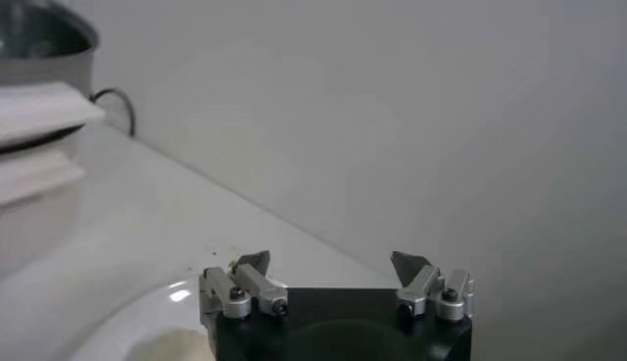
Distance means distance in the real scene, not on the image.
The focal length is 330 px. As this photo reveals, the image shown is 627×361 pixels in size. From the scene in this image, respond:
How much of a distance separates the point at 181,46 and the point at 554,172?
22.64 inches

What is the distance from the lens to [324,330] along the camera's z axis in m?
0.134

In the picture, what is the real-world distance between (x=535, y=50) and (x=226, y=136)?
452 millimetres

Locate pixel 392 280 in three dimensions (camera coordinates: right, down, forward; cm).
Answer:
(13.0, 16.5, 56.1)

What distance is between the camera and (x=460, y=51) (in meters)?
0.401

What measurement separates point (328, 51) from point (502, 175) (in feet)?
0.962

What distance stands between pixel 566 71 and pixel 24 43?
1.940 feet

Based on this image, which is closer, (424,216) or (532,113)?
(532,113)

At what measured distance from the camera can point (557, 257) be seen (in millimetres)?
467

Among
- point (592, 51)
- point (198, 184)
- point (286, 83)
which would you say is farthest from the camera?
point (198, 184)

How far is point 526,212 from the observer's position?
1.489 feet

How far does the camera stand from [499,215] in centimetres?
46.7

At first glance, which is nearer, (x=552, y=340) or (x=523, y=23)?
(x=523, y=23)

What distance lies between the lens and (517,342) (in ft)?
1.787

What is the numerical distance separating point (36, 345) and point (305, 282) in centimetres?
29.3

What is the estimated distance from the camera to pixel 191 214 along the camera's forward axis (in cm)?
48.2

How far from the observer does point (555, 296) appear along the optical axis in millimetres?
492

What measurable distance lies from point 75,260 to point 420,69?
46.4cm

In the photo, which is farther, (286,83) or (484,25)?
(286,83)

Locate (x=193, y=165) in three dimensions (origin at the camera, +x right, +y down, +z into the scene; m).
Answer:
(-0.224, -0.034, 0.588)

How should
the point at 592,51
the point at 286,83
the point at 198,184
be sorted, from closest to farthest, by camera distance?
the point at 592,51 → the point at 286,83 → the point at 198,184

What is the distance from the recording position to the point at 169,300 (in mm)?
326

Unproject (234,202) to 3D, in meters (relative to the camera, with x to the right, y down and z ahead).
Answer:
(-0.140, 0.031, 0.552)
